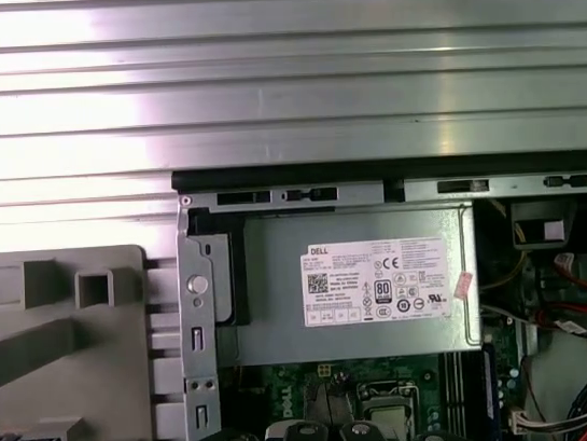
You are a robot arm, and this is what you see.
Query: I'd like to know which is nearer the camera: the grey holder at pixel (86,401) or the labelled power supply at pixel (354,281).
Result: the labelled power supply
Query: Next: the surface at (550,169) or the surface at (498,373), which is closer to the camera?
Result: the surface at (550,169)
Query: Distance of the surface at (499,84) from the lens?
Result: about 390 millimetres
